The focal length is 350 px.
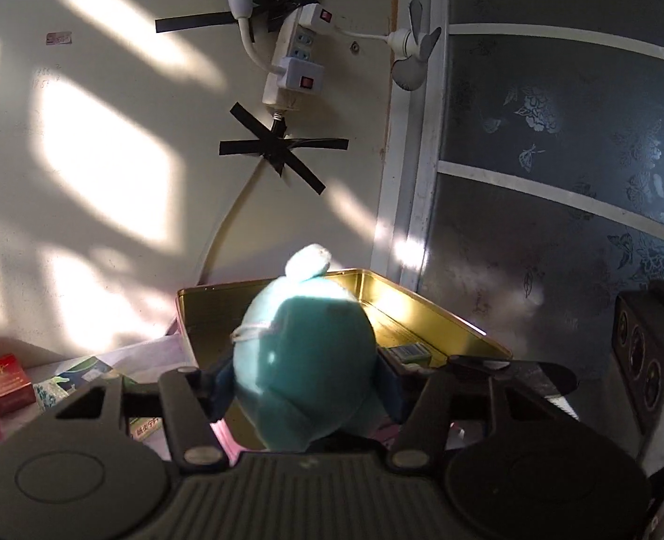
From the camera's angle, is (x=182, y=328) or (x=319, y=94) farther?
(x=319, y=94)

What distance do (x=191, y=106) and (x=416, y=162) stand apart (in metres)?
0.428

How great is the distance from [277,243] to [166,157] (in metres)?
0.219

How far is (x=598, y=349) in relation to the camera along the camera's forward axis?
1.465 ft

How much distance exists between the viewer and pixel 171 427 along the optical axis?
2.54 inches

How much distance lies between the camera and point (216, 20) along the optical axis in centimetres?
34.7

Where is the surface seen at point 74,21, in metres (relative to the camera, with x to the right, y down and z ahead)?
(-0.274, -0.276, 0.231)

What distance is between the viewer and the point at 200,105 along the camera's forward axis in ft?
1.249

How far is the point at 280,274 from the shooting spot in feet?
1.840

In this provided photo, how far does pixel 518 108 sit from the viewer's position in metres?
0.486

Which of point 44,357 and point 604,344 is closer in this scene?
point 44,357

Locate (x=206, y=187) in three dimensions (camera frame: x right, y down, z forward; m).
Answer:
(-0.161, -0.108, 0.426)

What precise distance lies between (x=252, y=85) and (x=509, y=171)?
430 mm

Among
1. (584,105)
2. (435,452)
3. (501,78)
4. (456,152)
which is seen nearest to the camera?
(435,452)

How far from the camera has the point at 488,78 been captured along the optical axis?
0.512 meters

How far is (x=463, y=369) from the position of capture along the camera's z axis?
7.51 inches

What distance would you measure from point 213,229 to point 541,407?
0.444 m
